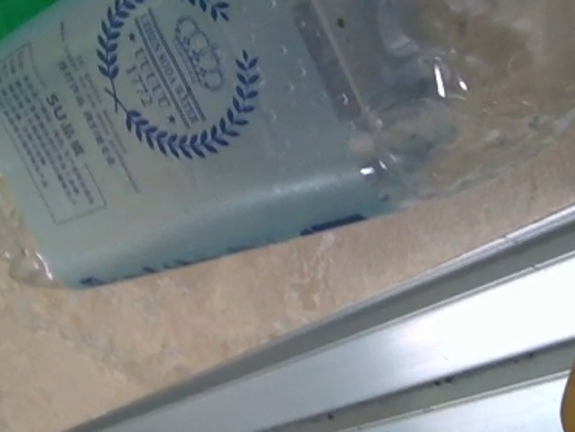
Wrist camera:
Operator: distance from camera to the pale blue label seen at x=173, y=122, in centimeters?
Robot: 9.7
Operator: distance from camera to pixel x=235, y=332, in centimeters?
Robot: 18.3
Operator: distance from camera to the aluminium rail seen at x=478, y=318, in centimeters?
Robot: 14.6
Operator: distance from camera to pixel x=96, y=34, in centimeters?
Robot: 9.6
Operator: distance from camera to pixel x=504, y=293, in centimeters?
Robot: 14.1
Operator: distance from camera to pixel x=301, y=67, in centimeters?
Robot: 8.6
